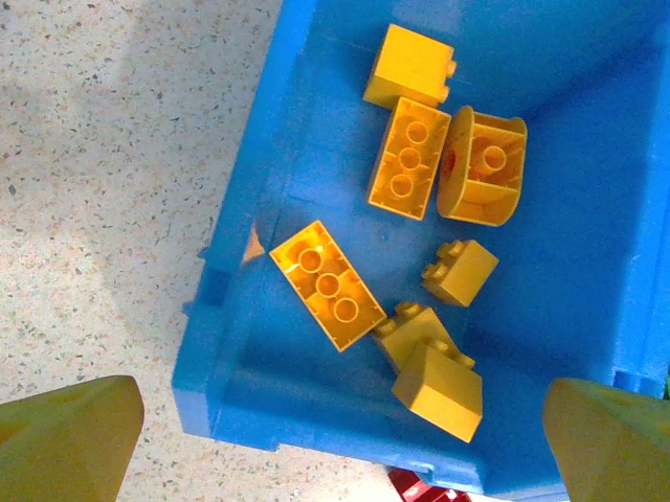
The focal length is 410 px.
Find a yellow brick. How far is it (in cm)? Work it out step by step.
Location: (412, 67)
Endpoints: (375, 61), (444, 84)
Size in pixels = sqrt((444 - 375)**2 + (84 - 61)**2) = 73 px
Actual size ~ 4.0 cm
Distance from the camera = focal length * actual size / size in pixels = 410 * 4.0 / 73 = 22.5 cm
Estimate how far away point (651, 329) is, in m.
0.143
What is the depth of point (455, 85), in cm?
24.8
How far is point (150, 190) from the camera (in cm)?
23.2
